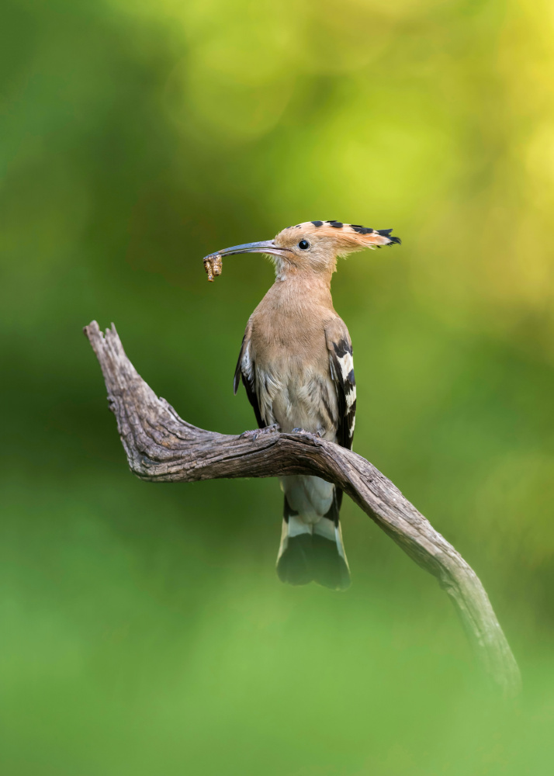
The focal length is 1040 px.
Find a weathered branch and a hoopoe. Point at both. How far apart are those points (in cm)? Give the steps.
Weathered branch: pixel (296, 454), depth ≈ 67.6 cm
Hoopoe: pixel (304, 382), depth ≈ 74.2 cm
Gap across the image ≈ 4.7 cm
Depth gap = 74.2 − 67.6 = 6.6 cm
Straight-line distance = √(gap across the image² + depth gap²) = √(4.7² + 6.6²) = 8.1 cm
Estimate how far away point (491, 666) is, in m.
0.622
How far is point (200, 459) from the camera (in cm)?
70.3
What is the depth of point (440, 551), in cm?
62.1
